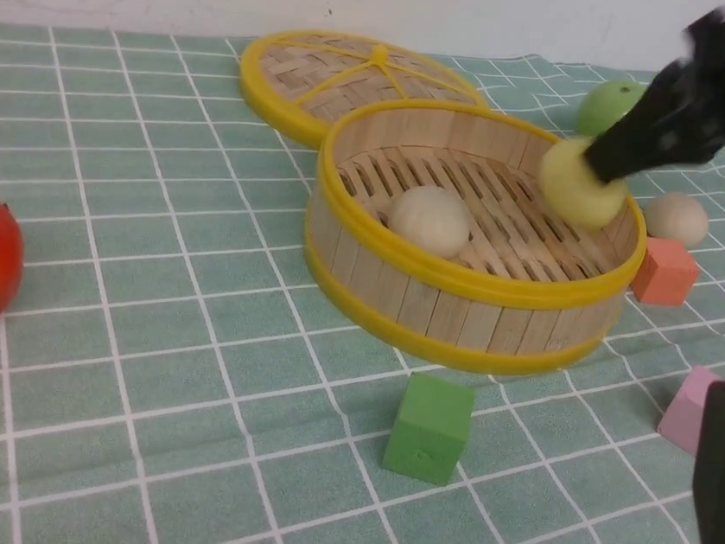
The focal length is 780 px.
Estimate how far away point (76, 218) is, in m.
0.46
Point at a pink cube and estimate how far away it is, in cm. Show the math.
Pixel: (680, 424)
Opposite edges: (675, 445), (700, 367)
Span in pixels = sqrt((700 - 675)^2 + (445 - 367)^2) = 82 px
Actual span ≈ 4.6 cm
Depth = focal length * actual span / span in pixels = 780 * 4.6 / 82 = 43.8 cm
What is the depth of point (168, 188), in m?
0.51
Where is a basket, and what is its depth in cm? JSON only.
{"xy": [507, 309], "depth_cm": 42.6}
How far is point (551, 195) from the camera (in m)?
0.52
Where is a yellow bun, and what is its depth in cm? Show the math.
Pixel: (584, 201)
Opposite edges: (549, 150), (610, 221)
Span in pixels = sqrt((610 - 549)^2 + (221 - 150)^2) = 94 px
Actual span ≈ 6.3 cm
Depth = focal length * actual span / span in pixels = 780 * 6.3 / 94 = 52.3 cm
